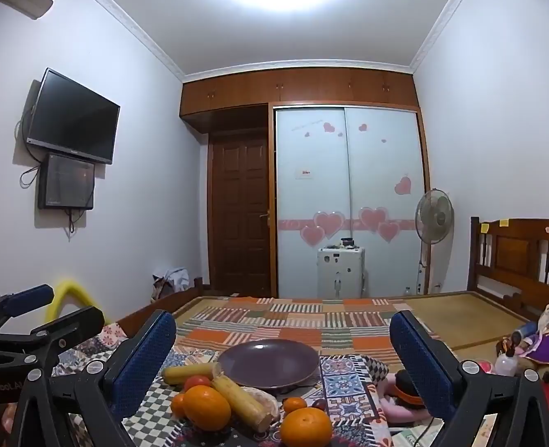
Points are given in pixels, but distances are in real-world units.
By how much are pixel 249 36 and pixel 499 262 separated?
8.628 feet

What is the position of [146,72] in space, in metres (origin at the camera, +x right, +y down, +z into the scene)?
(-1.158, -1.390, 1.799)

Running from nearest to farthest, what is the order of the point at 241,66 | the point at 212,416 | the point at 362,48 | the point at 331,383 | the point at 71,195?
the point at 212,416 < the point at 331,383 < the point at 71,195 < the point at 362,48 < the point at 241,66

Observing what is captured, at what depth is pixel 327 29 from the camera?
174.7cm

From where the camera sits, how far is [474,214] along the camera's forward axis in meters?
1.396

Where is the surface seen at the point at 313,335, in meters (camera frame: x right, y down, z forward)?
(0.162, 0.466, 0.979)

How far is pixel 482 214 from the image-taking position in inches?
50.73

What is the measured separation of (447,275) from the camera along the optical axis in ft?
5.878

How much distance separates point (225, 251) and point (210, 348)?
88.39 inches

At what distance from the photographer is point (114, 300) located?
4.912 ft

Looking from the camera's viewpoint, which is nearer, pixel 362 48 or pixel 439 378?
pixel 439 378

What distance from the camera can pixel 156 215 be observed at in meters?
2.172

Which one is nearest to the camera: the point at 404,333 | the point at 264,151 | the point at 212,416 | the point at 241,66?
the point at 404,333

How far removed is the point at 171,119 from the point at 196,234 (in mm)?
1393

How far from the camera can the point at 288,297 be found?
2.357 m

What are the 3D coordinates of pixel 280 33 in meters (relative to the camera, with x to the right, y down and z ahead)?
(0.037, -1.742, 1.841)

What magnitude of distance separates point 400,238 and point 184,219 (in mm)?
2264

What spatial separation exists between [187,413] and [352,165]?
2.357m

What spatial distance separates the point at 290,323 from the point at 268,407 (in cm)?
87.7

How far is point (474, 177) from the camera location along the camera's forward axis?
137.3 cm

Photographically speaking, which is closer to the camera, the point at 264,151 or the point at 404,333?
the point at 404,333

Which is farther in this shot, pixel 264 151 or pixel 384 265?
pixel 264 151

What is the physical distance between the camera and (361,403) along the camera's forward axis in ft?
0.986
